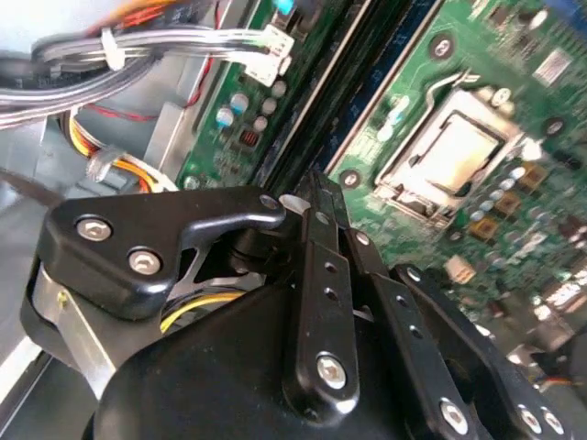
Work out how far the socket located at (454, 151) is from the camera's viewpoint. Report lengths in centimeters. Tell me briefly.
The socket located at (454, 151) is at a depth of 18.5 cm.
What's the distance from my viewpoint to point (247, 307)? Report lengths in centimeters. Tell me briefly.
Along the camera's viewing axis, point (247, 307) is 7.7 cm out.
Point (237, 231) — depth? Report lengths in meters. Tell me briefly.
From the viewpoint of this photo, point (237, 231) is 0.107 m away.
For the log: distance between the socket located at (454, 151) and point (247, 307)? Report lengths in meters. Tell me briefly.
The segment joining the socket located at (454, 151) and point (247, 307) has a length of 0.152 m.
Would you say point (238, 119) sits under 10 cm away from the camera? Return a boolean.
false
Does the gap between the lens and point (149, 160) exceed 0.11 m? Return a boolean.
true
